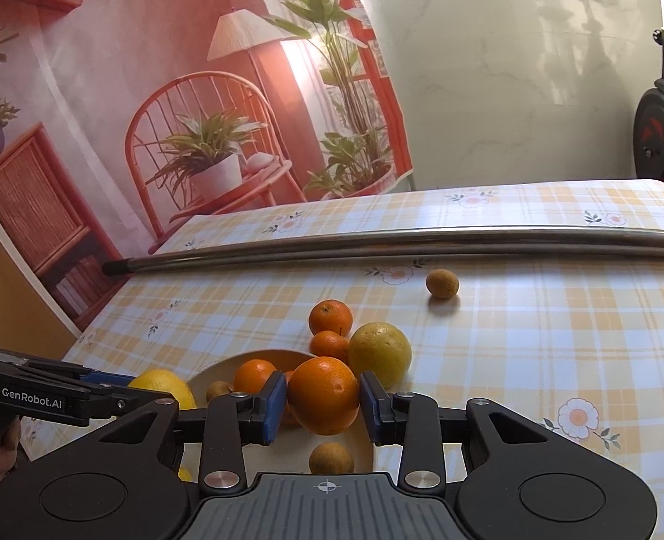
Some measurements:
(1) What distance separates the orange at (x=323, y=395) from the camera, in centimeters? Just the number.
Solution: 13.1
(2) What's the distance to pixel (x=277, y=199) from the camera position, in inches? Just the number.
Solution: 37.7
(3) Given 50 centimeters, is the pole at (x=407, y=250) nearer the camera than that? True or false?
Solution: True
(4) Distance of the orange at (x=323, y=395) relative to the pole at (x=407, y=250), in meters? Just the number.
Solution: 0.241
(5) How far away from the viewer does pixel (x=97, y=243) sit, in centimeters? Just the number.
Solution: 67.3
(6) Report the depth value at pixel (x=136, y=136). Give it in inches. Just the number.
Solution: 26.3
